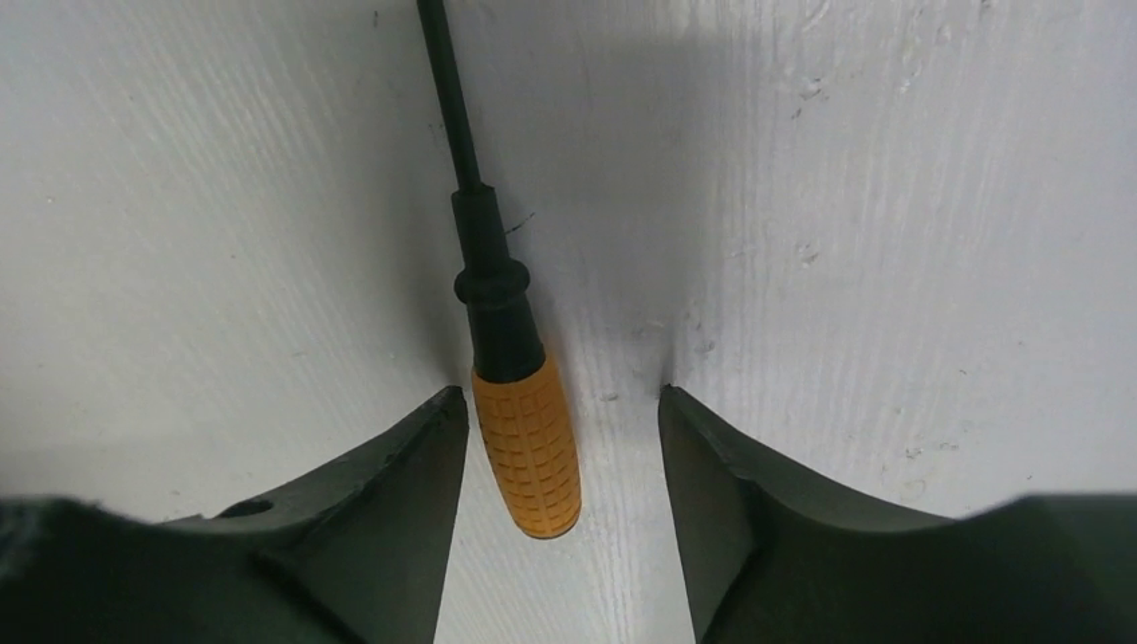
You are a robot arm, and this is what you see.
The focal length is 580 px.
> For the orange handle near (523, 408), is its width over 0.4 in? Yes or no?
Yes
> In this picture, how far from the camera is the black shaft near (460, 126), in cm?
~10.8 cm
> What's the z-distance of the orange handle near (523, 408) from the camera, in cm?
~13.2 cm
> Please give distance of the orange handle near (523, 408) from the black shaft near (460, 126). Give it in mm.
~62 mm
